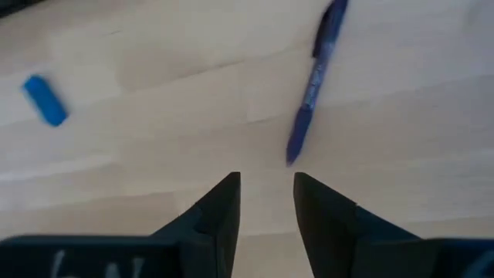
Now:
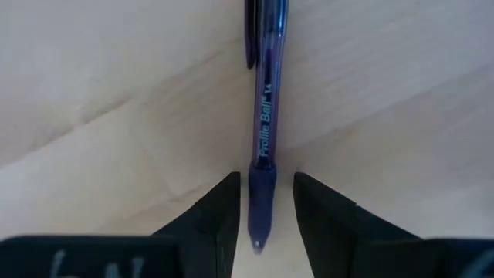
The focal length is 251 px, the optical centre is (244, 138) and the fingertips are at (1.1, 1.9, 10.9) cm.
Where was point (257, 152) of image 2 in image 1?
[305, 101]
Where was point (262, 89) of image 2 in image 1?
[316, 67]
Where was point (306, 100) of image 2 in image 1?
[340, 79]
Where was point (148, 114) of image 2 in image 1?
[250, 71]
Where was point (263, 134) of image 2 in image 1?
[311, 91]
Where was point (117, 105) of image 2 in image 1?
[235, 63]
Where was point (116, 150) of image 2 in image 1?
[226, 87]
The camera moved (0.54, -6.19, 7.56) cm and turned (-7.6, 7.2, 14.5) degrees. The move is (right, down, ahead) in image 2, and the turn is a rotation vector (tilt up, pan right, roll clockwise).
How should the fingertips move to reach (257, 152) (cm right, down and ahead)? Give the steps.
In image 1: (305, 101)
Lens distortion: small
Without the rotation = (305, 101) rotated by (7.6, -7.2, -14.5) degrees = (259, 57)
Parallax in y = 57 - 152 = -95 px
Pixels from centre = 57 - 138 = -81 px
Depth = (focal length * move down - pixels from centre * move ahead) / parallax = (251 * (-6.19) - (-81) * 7.56) / (-95) = (-1553.69 - (-612.36)) / (-95) = -941.33 / (-95) = 9.9 cm
Right of the camera = (x - centre x) * depth / focal length = (257 - 244) * 9.9 / 251 = 0.5 cm
Down from the camera = (y - centre y) * depth / focal length = (152 - 138) * 9.9 / 251 = 0.6 cm
Offset = (right, down, depth) - fingertips = (0.5, 0.6, 9.9) - (1.1, 1.9, 10.9) = (-0.6, -1.3, -1.0) cm
Would the fingertips close on that exact spot? maybe
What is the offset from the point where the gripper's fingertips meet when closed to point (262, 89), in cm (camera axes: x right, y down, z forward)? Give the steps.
In image 1: (316, 67)
Lens distortion: small
Without the rotation = (316, 67) rotated by (7.6, -7.2, -14.5) degrees = (261, 19)
Parallax in y = 19 - 89 = -70 px
Pixels from centre = 19 - 138 = -119 px
Depth = (focal length * move down - pixels from centre * move ahead) / parallax = (251 * (-6.19) - (-119) * 7.56) / (-70) = (-1553.69 - (-899.64)) / (-70) = -654.05 / (-70) = 9.3 cm
Right of the camera = (x - centre x) * depth / focal length = (262 - 244) * 9.3 / 251 = 0.7 cm
Down from the camera = (y - centre y) * depth / focal length = (89 - 138) * 9.3 / 251 = -1.8 cm
Offset = (right, down, depth) - fingertips = (0.7, -1.8, 9.3) - (1.1, 1.9, 10.9) = (-0.4, -3.7, -1.6) cm
Would the fingertips close on that exact spot? no
